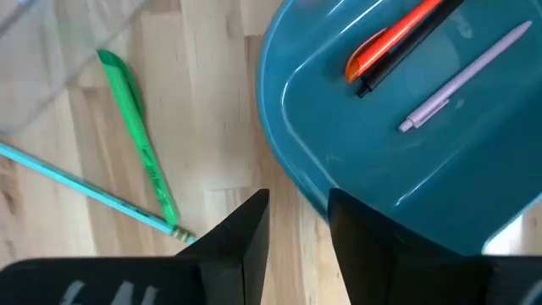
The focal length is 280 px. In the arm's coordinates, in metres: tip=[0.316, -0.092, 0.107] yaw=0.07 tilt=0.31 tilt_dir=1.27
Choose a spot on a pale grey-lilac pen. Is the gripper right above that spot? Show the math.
Pale grey-lilac pen: pixel (461, 80)
Where the gripper would land: (272, 165)
Offset right in the image ≈ 0.162 m
Offset up in the image ≈ 0.072 m
Image right, in the arm's axes = (cos(yaw), sin(yaw)) = (cos(0.07), sin(0.07)) = (0.998, 0.070)
Image up, in the arm's axes = (-sin(yaw), cos(yaw)) = (-0.070, 0.998)
Move = offset right · image right + offset up · image up = 0.162 · (0.998, 0.070) + 0.072 · (-0.070, 0.998) = (0.157, 0.083) m
Goal = tip + move = (0.316, -0.092) + (0.157, 0.083) = (0.473, -0.009) m
Length of the move = √(0.157² + 0.083²) = 0.178 m
Lined up (within 0.02 m)? 0.178 ≥ 0.02, so no
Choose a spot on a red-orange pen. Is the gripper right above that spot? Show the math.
Red-orange pen: pixel (394, 38)
Where the gripper would land: (272, 165)
Offset right in the image ≈ 0.093 m
Offset up in the image ≈ 0.101 m
Image right, in the arm's axes = (cos(yaw), sin(yaw)) = (cos(0.07), sin(0.07)) = (0.998, 0.070)
Image up, in the arm's axes = (-sin(yaw), cos(yaw)) = (-0.070, 0.998)
Move = offset right · image right + offset up · image up = 0.093 · (0.998, 0.070) + 0.101 · (-0.070, 0.998) = (0.086, 0.107) m
Goal = tip + move = (0.316, -0.092) + (0.086, 0.107) = (0.402, 0.015) m
Length of the move = √(0.086² + 0.107²) = 0.137 m
Lined up (within 0.02 m)? 0.137 ≥ 0.02, so no
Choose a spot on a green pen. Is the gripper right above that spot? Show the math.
Green pen: pixel (141, 142)
Where the gripper would land: (272, 165)
Offset right in the image ≈ -0.100 m
Offset up in the image ≈ 0.020 m
Image right, in the arm's axes = (cos(yaw), sin(yaw)) = (cos(0.07), sin(0.07)) = (0.998, 0.070)
Image up, in the arm's axes = (-sin(yaw), cos(yaw)) = (-0.070, 0.998)
Move = offset right · image right + offset up · image up = -0.100 · (0.998, 0.070) + 0.020 · (-0.070, 0.998) = (-0.101, 0.013) m
Goal = tip + move = (0.316, -0.092) + (-0.101, 0.013) = (0.215, -0.079) m
Length of the move = √((-0.101)² + 0.013²) = 0.102 m
Lined up (within 0.02 m)? 0.102 ≥ 0.02, so no
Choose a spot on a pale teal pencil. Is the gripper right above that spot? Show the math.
Pale teal pencil: pixel (85, 191)
Where the gripper would land: (272, 165)
Offset right in the image ≈ -0.145 m
Offset up in the image ≈ -0.017 m
Image right, in the arm's axes = (cos(yaw), sin(yaw)) = (cos(0.07), sin(0.07)) = (0.998, 0.070)
Image up, in the arm's axes = (-sin(yaw), cos(yaw)) = (-0.070, 0.998)
Move = offset right · image right + offset up · image up = -0.145 · (0.998, 0.070) + (-0.017) · (-0.070, 0.998) = (-0.144, -0.027) m
Goal = tip + move = (0.316, -0.092) + (-0.144, -0.027) = (0.172, -0.119) m
Length of the move = √((-0.144)² + (-0.027)²) = 0.147 m
Lined up (within 0.02 m)? 0.147 ≥ 0.02, so no
